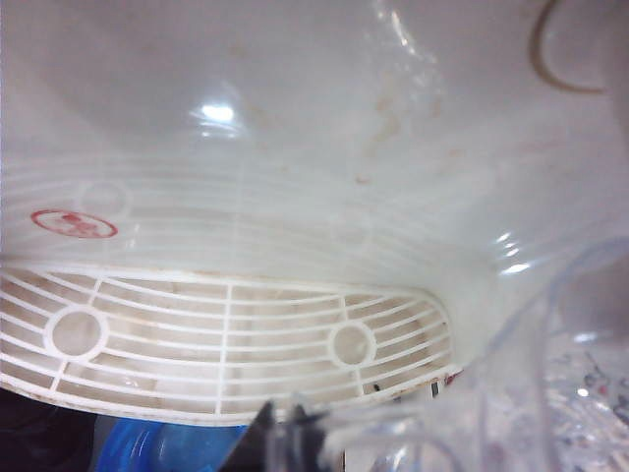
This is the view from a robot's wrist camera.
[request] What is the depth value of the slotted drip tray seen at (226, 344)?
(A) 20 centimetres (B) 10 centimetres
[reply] (A)
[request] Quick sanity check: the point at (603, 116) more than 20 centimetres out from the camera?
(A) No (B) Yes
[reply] (A)
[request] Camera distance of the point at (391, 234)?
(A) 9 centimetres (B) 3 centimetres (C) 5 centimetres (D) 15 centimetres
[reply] (D)
